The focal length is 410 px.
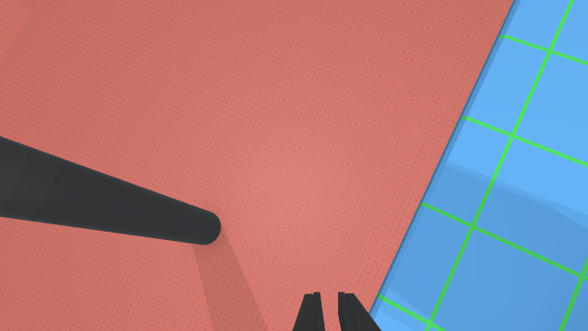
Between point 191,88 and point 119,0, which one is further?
point 119,0

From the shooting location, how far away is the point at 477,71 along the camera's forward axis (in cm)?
107.0

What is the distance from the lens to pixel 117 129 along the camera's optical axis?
121.4cm

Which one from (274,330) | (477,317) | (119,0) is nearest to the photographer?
(477,317)

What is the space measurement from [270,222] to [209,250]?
0.575ft

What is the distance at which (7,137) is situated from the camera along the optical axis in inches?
50.13

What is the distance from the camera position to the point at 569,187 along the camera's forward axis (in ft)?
0.575

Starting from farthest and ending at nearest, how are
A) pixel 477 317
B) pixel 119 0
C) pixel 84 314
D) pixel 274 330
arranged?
pixel 119 0 > pixel 84 314 > pixel 274 330 > pixel 477 317

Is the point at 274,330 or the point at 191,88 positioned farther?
the point at 191,88

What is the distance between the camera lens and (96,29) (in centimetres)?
131.3

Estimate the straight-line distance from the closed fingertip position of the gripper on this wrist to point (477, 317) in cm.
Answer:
8.7

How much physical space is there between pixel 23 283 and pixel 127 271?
0.312 m

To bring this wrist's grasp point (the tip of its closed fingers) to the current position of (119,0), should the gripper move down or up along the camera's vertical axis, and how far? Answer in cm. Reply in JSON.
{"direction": "up", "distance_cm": 56.8}

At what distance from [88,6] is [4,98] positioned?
0.396m

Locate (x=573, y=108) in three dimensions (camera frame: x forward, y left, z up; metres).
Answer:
(0.183, -0.124, 0.025)

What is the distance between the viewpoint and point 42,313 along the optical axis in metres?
1.116

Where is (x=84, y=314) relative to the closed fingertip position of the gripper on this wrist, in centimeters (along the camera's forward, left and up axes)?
(97.8, 56.4, -35.7)

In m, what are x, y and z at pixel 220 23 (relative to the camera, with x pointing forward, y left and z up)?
(1.240, 0.222, 0.426)

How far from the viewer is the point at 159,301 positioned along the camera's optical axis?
1069 mm

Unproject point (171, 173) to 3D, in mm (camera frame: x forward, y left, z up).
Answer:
(1150, 341, -22)

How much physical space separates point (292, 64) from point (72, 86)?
692 mm

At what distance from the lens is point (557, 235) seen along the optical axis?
0.172 m

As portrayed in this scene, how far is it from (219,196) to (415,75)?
0.614 meters

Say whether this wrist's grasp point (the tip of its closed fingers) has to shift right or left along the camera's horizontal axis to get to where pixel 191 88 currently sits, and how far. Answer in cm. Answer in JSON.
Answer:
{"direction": "left", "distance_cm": 30.8}

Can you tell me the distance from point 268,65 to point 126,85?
44.0cm

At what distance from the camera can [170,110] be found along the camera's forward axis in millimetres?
1198

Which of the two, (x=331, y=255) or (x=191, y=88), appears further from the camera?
(x=191, y=88)
